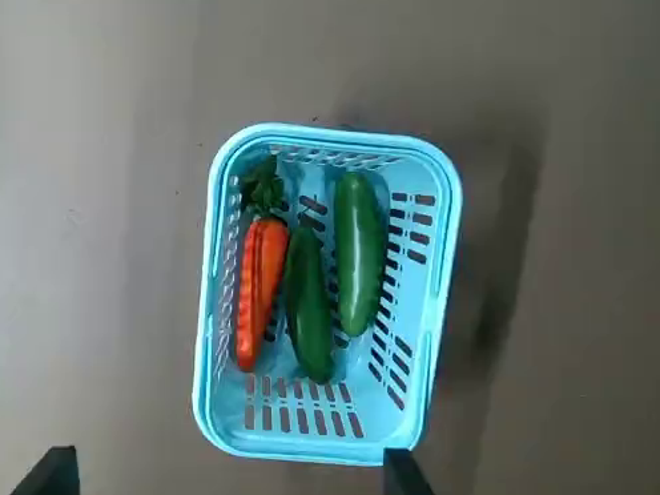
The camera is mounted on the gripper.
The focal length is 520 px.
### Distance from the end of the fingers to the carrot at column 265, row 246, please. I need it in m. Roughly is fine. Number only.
0.37

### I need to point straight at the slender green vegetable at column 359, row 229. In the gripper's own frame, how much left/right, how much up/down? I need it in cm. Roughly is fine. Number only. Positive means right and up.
+10, +6

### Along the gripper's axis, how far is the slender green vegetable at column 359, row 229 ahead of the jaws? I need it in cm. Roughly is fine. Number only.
37

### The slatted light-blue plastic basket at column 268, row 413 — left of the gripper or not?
nope

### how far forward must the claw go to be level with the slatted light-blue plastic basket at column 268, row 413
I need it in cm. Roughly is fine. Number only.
32

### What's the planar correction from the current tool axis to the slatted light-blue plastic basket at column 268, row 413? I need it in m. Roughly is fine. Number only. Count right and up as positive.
+0.01, -0.12

